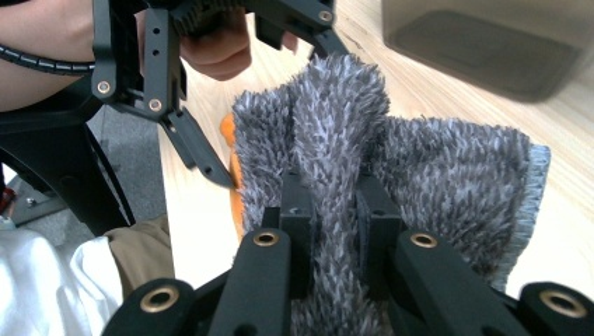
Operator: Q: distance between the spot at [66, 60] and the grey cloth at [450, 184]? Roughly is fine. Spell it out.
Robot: thirty centimetres
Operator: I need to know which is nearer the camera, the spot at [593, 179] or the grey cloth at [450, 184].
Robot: the grey cloth at [450, 184]
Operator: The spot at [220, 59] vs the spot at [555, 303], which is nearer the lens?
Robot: the spot at [555, 303]
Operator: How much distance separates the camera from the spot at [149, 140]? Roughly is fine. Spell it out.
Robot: one hundred thirty-five centimetres
